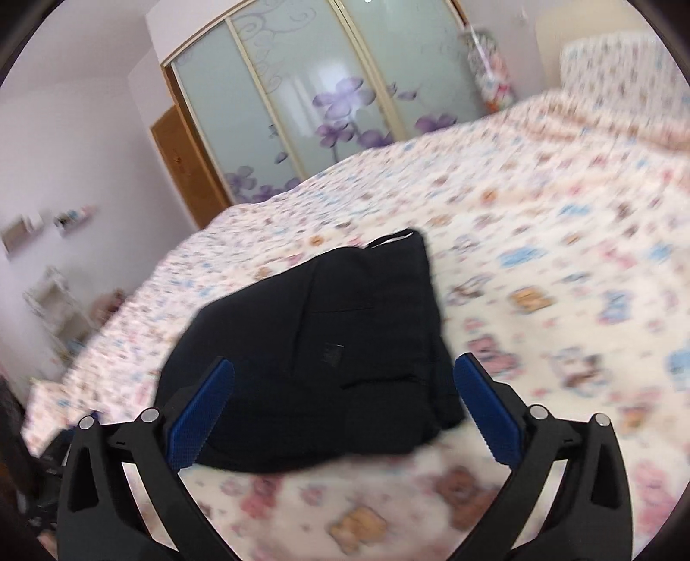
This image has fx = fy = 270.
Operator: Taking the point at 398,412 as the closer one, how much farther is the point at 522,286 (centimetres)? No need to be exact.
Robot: 7 centimeters
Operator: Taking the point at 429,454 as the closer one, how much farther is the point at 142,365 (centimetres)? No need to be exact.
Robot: 26 centimeters
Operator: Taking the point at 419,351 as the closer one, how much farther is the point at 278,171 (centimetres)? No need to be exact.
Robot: 191 centimeters
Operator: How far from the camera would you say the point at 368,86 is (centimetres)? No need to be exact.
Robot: 161 centimeters
